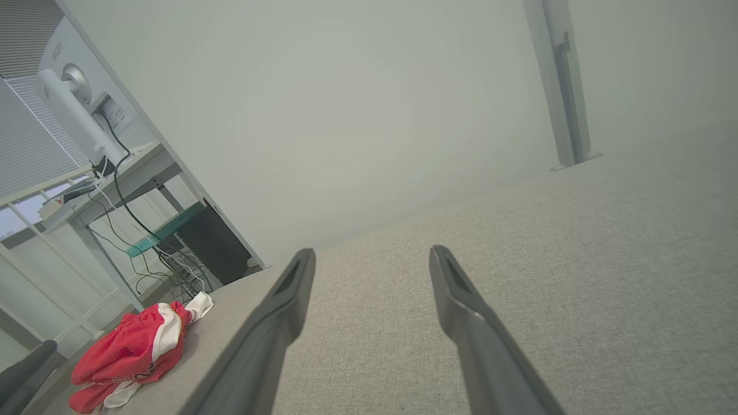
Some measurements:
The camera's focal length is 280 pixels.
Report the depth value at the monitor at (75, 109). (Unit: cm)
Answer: 92.7
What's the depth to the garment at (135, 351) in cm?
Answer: 39.4
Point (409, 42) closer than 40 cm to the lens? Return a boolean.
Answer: false
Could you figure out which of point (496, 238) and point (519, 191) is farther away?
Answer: point (519, 191)
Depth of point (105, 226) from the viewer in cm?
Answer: 202.7
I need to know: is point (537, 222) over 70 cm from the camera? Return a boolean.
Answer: false
